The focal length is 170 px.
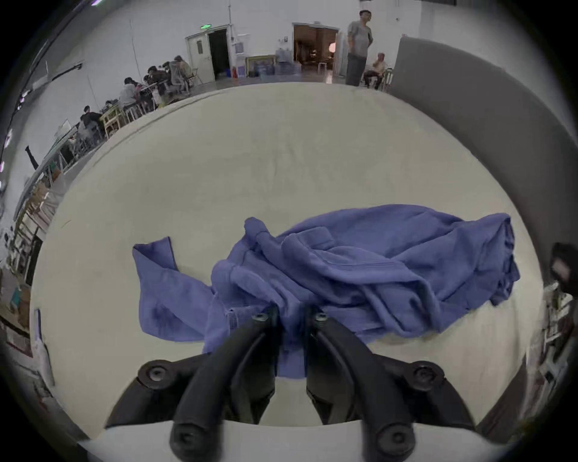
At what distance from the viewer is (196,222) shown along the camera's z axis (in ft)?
0.671

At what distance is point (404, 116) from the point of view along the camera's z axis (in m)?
0.506

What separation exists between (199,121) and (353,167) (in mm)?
475

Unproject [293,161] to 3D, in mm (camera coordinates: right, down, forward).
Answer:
(7, -119, 272)

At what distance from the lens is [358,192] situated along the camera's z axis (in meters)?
0.234

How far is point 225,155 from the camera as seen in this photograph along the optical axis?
285mm

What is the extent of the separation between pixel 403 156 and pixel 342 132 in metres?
0.151

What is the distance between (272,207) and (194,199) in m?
0.120

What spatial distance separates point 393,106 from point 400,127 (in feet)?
1.186

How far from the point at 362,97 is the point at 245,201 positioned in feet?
2.719

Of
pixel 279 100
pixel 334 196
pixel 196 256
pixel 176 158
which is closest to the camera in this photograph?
pixel 196 256

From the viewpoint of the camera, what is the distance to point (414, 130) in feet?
1.366

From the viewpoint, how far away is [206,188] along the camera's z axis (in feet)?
0.784

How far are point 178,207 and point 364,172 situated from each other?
30.1cm

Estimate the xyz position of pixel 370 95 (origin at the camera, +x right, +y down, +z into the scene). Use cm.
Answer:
(44.4, -74.7, 67.2)

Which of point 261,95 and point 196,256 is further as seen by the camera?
point 261,95

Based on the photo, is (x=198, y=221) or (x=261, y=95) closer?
(x=198, y=221)

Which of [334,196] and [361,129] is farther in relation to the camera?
[361,129]

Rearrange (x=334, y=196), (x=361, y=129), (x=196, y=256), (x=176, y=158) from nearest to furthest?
(x=196, y=256)
(x=334, y=196)
(x=176, y=158)
(x=361, y=129)

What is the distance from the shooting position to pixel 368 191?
0.236 metres

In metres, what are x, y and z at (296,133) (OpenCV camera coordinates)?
(0.016, -0.210, 0.330)

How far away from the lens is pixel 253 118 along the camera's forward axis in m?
0.390

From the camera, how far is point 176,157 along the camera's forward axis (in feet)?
0.976
